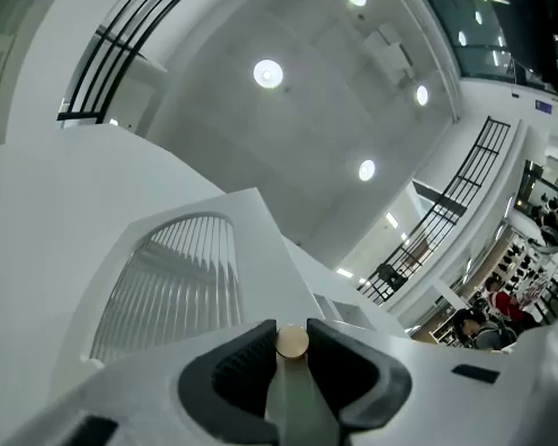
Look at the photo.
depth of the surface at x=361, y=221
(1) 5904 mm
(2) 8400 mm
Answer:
1
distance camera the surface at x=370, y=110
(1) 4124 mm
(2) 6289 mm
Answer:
1
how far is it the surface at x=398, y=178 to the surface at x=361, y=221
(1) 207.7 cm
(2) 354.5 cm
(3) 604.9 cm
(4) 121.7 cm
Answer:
1
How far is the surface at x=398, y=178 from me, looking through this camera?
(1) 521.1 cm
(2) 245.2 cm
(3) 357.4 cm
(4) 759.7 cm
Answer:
1
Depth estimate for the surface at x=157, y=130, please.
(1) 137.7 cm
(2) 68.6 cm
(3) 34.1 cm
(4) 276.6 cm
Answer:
4
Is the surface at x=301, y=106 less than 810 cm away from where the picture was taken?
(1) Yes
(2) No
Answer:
1
